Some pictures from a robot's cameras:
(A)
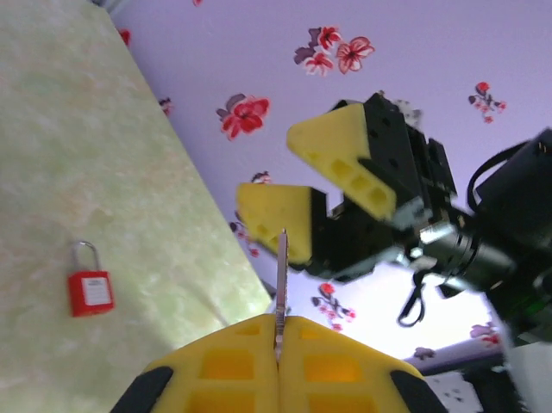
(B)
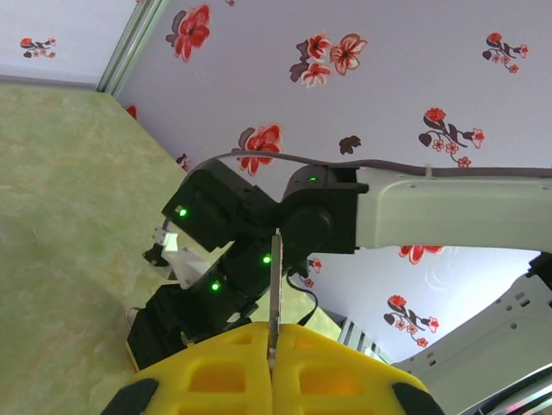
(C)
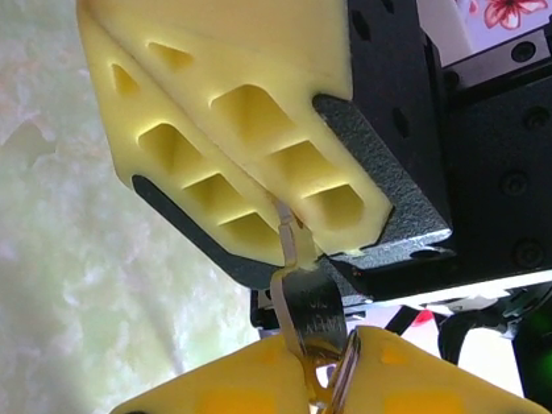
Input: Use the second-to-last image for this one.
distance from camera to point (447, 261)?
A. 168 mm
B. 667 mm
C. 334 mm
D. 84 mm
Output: B
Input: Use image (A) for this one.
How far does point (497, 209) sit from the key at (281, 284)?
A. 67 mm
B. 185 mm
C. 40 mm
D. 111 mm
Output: B
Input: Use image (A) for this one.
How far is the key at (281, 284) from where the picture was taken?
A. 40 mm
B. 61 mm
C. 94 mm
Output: C
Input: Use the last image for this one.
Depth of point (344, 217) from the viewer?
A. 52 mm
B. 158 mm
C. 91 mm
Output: C
